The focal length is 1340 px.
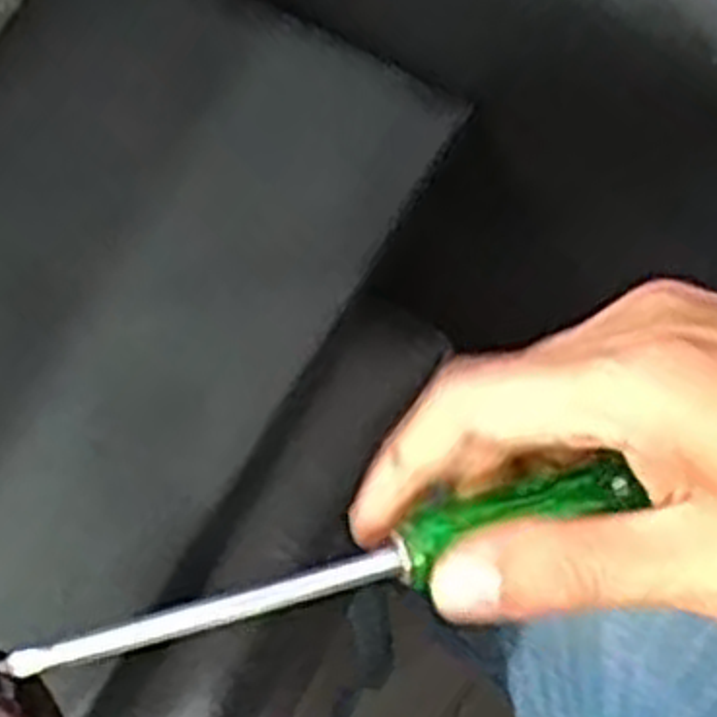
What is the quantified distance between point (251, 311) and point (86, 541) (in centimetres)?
11.6

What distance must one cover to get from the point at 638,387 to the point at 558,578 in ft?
0.162

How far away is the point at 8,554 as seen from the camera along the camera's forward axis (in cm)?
53.9

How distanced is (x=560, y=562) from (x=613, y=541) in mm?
13

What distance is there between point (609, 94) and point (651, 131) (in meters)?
0.023

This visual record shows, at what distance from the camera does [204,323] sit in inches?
21.61

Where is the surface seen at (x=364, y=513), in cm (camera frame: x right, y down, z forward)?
(0.1, 4.0, 34.3)

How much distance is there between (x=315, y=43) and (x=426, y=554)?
0.342 meters

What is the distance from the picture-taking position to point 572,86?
57.5cm

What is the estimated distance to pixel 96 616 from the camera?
0.528 meters

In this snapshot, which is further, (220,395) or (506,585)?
(220,395)

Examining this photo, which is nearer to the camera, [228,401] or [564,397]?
[564,397]

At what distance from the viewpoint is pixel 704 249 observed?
1.955 ft

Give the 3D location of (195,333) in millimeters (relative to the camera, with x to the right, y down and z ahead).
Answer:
(-67, -10, 548)

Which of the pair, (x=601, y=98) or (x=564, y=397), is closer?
(x=564, y=397)

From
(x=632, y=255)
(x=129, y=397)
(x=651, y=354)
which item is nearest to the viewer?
(x=651, y=354)

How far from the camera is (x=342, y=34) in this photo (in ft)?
2.022

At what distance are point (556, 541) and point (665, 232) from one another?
31.1 cm

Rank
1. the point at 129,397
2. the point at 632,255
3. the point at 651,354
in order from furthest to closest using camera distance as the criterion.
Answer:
the point at 632,255 → the point at 129,397 → the point at 651,354

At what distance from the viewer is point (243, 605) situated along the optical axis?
326mm

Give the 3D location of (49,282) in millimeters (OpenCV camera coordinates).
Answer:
(-129, -31, 555)

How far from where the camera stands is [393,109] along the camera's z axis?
0.588 metres

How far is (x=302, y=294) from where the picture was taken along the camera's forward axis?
0.554 m
